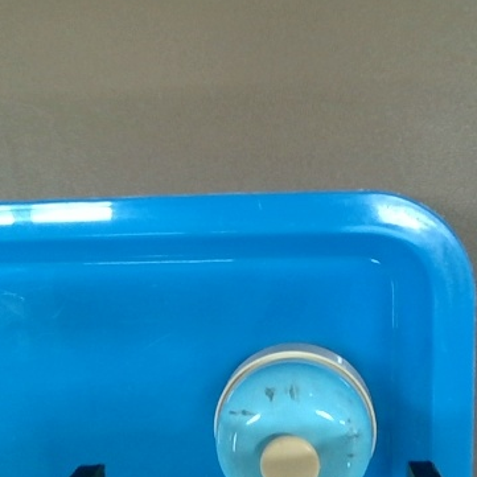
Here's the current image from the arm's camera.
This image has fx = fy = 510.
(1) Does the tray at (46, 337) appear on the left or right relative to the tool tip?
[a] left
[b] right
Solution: a
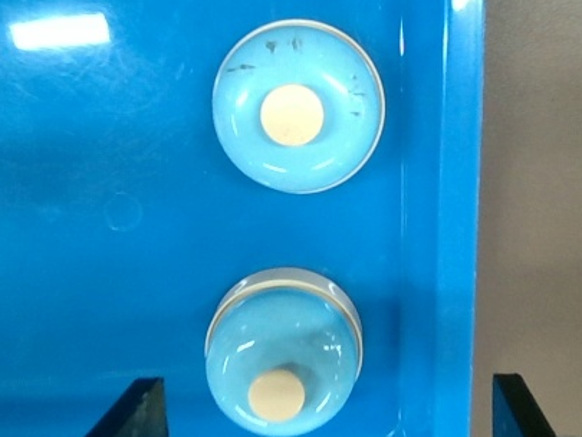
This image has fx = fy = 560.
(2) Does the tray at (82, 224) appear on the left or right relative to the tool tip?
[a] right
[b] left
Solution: b
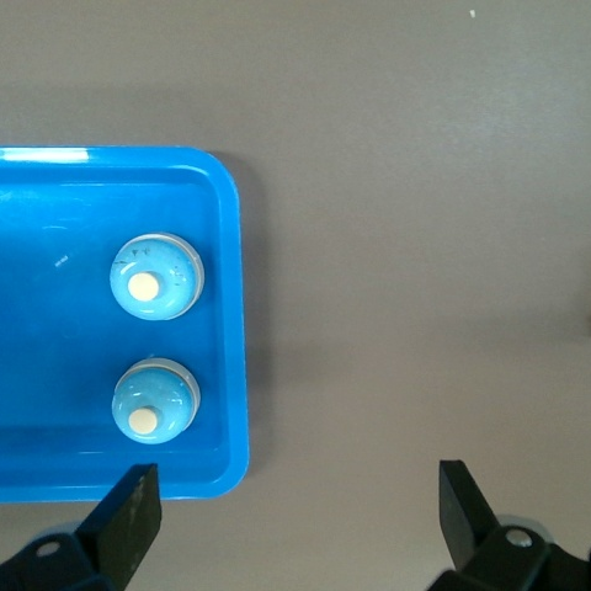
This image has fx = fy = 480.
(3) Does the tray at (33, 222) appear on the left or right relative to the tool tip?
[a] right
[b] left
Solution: b
